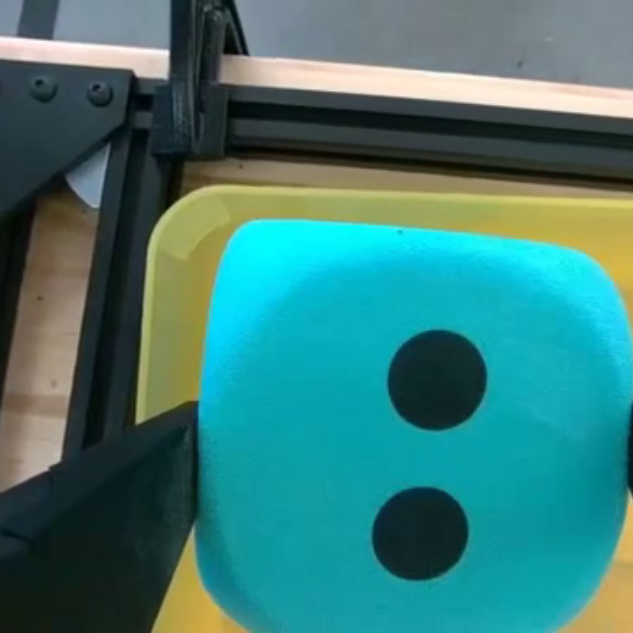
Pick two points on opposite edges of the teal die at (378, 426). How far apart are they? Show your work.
Real size: about 7.4 cm
Edges: (201, 424), (626, 431)
Apparent size = sqrt((626 - 201)^2 + (431 - 424)^2) = 425 px
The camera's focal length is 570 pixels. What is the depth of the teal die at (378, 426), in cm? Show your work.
Distance from the camera = focal length * real size / apparent size = 570 * 7.4 / 425 = 9.9 cm
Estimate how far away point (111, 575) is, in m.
0.07
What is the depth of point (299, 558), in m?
0.10
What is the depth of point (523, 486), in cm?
9.8
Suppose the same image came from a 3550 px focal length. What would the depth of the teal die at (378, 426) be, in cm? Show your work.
Distance from the camera = focal length * real size / apparent size = 3550 * 7.4 / 425 = 61.8 cm
